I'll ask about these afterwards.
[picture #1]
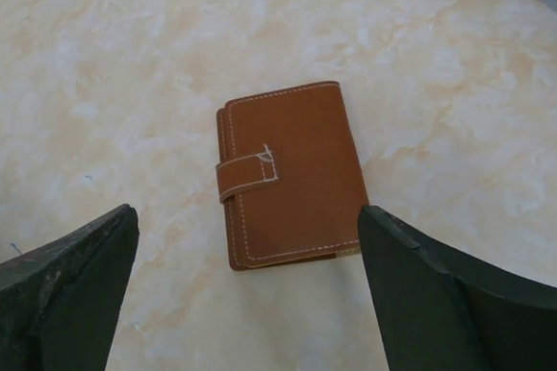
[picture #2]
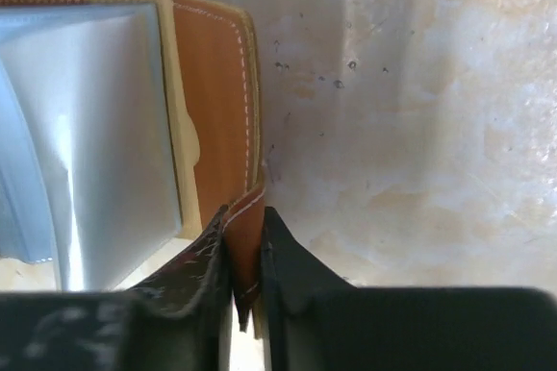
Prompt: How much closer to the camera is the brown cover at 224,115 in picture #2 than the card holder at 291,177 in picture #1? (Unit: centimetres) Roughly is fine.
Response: 9

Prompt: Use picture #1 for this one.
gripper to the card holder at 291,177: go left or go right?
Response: right

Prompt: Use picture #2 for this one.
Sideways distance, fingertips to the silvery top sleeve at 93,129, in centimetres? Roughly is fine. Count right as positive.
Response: -5

